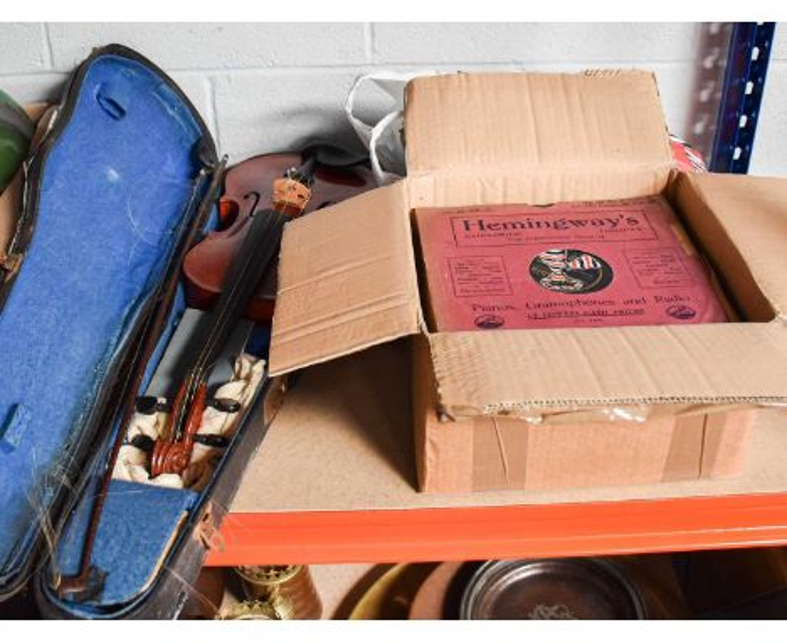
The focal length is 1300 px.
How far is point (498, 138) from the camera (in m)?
1.39
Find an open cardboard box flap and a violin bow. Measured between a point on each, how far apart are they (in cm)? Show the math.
Open cardboard box flap: at (533, 121), depth ≈ 140.2 cm
Violin bow: at (133, 382), depth ≈ 132.1 cm
Offset across the image ≈ 49.9 cm
Depth offset = 140.2 - 132.1 = 8.1 cm
Distance = √(offset across the image² + depth offset²) = √(49.9² + 8.1²) = 50.6 cm
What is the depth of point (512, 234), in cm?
135.6
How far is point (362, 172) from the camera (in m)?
1.68
